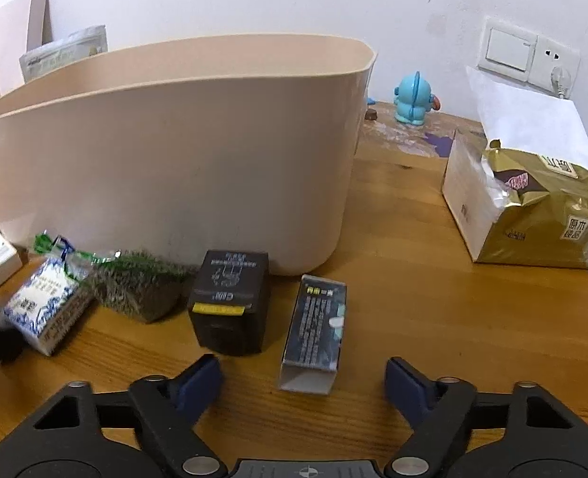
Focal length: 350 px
Check: the green-topped packet located at column 135, row 286 nearer than 20 cm to camera?
A) Yes
B) No
Answer:
A
Tell me the distance between the green-topped packet located at column 135, row 286 and the gold bag located at column 548, row 213.
A) 10.2 cm
B) 15.8 cm
C) 24.6 cm
Answer:
C
Next: the gold bag located at column 548, row 213 or the slim dark box located at column 313, row 334, which is closer to the camera?
A) the gold bag
B) the slim dark box
Answer:
B
Relative to the camera, is pixel column 399, row 99 nearer than pixel column 155, row 371?
A) Yes
B) No
Answer:
B
In this picture, how far from the camera is the black box located at column 230, row 303?
A) 9.0 cm
B) 5.3 cm
C) 15.2 cm
D) 25.8 cm
Answer:
C
How far is pixel column 111, row 92 from me, looking through this camera?
A) 25.4 cm
B) 12.6 cm
C) 51.2 cm
Answer:
B
which is deeper pixel column 497, row 298 or pixel column 206, row 184
A) pixel column 206, row 184
B) pixel column 497, row 298
Answer:
B
In this picture, how far from the camera is pixel column 560, row 291?
A) 11.3 cm
B) 20.1 cm
Answer:
B
